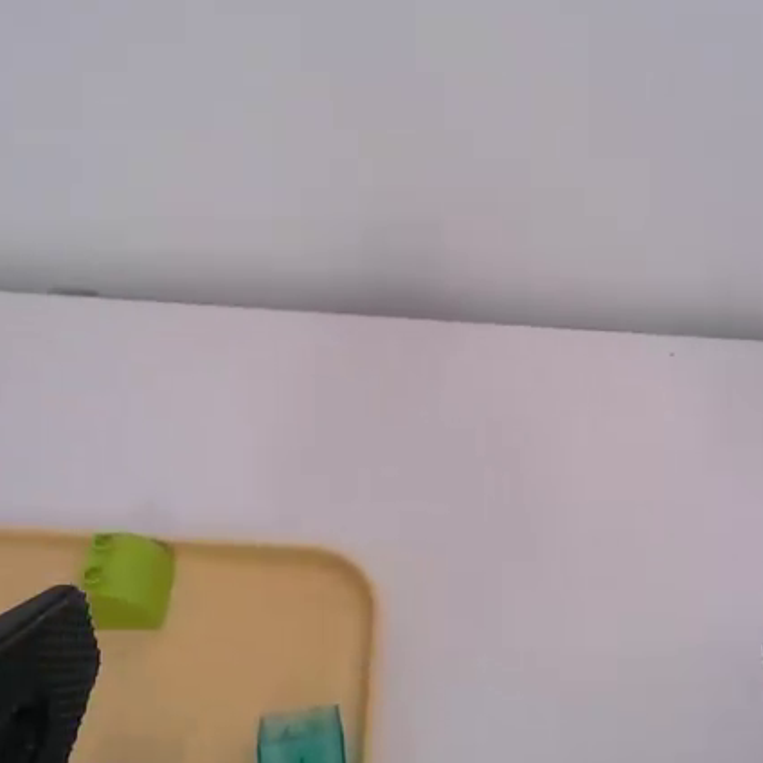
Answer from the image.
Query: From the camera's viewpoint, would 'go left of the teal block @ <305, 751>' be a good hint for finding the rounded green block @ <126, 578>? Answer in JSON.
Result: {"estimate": "yes"}
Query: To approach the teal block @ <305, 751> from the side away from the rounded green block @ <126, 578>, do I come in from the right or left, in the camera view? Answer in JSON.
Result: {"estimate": "right"}
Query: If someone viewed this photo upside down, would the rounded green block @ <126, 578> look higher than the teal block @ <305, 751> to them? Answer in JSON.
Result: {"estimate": "no"}
